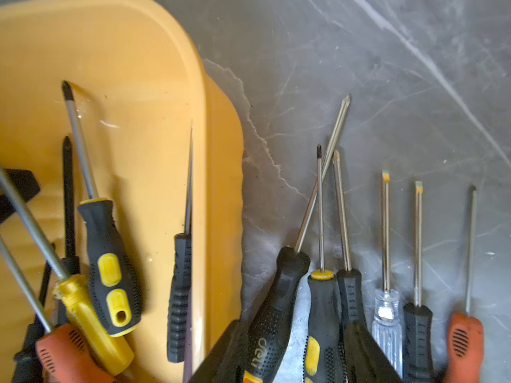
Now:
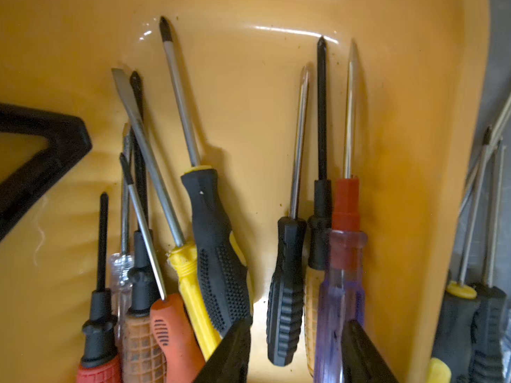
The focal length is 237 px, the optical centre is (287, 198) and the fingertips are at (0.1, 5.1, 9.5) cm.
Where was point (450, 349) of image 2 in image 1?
[317, 326]
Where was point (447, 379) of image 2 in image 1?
[317, 353]
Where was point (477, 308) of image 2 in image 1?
[336, 288]
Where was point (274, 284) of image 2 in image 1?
[171, 290]
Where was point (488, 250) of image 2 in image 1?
[343, 240]
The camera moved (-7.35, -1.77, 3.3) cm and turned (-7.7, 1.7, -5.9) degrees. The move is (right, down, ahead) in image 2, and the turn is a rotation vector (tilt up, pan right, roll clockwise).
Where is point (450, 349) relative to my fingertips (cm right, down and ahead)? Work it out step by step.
Match in image 1: (317, 326)
Lens distortion: small
With the camera's turn undone = (317, 326) rotated by (7.7, -1.7, 5.9) degrees = (297, 289)
Disparity in x = 297 - 450 = -153 px
Pixels from centre = 297 - 287 = 10 px
Depth = (focal length × move right - pixels from centre × move ahead) / disparity = (237 × (-7.35) - 10 × 3.3) / (-153) = (-1741.95 - 33) / (-153) = -1774.95 / (-153) = 11.6 cm
Right of the camera ≈ 8.0 cm
Down from the camera ≈ 7.0 cm
From the fingertips = (right, down, depth) - fingertips = (8.0, 7.0, 11.6) - (0.1, 5.1, 9.5) = (7.9, 1.9, 2.1) cm
Would the fingertips close on that exact spot? no
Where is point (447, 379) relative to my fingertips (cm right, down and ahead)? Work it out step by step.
Match in image 1: (317, 353)
Lens distortion: small
With the camera's turn undone = (317, 353) rotated by (7.7, -1.7, 5.9) degrees = (295, 312)
Disparity in x = 295 - 447 = -152 px
Pixels from centre = 295 - 287 = 8 px
Depth = (focal length × move right - pixels from centre × move ahead) / disparity = (237 × (-7.35) - 8 × 3.3) / (-152) = (-1741.95 - 26.4) / (-152) = -1768.35 / (-152) = 11.6 cm
Right of the camera ≈ 7.8 cm
Down from the camera ≈ 8.3 cm
From the fingertips = (right, down, depth) - fingertips = (7.8, 8.3, 11.6) - (0.1, 5.1, 9.5) = (7.7, 3.2, 2.1) cm
Would the fingertips close on that exact spot? no
